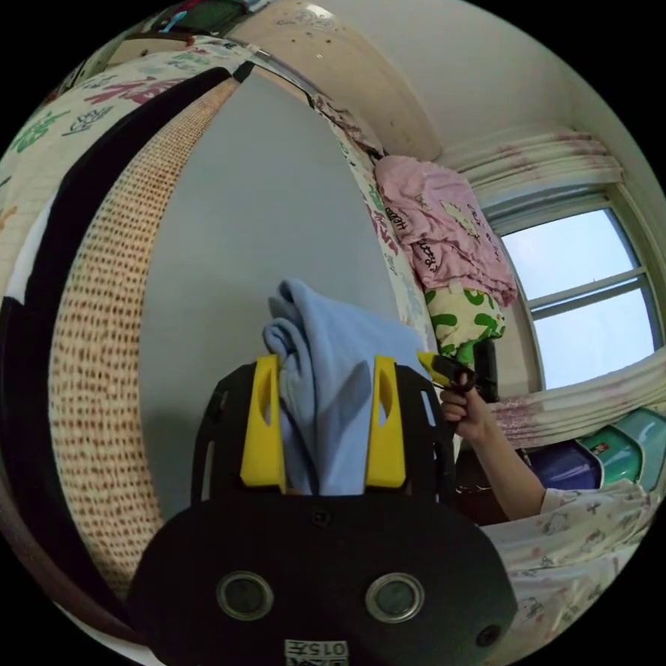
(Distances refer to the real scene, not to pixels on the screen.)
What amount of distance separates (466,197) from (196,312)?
4.761 feet

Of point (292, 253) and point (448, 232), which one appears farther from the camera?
point (448, 232)

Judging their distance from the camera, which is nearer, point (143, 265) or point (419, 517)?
point (419, 517)

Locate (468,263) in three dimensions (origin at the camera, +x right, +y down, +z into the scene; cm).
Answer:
(59.9, -31.8, 80.5)

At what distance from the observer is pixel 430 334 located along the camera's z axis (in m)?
0.756

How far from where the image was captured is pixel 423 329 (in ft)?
2.176

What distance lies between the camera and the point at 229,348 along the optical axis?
0.516 ft

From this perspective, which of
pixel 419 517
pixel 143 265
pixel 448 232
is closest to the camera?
pixel 419 517

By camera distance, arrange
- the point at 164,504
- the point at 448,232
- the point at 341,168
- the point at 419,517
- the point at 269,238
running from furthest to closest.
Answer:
the point at 448,232
the point at 341,168
the point at 269,238
the point at 164,504
the point at 419,517

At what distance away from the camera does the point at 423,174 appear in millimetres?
859

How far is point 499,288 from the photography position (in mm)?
905

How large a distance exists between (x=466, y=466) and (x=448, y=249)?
1023 millimetres

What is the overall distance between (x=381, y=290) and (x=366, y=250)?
3.72 inches

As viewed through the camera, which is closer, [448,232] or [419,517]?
[419,517]

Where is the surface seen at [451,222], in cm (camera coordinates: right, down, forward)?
(54.1, -51.1, 81.1)

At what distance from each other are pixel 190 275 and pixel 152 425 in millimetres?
117

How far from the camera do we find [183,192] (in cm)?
15.2

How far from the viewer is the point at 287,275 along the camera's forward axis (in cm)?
23.0

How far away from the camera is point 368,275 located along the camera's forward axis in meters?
0.399

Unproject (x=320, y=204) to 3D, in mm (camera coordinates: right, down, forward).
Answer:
(-21, -236, 350)

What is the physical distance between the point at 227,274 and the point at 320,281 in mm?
130

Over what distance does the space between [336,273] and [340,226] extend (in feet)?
0.458

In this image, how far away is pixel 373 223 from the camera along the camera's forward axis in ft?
1.914
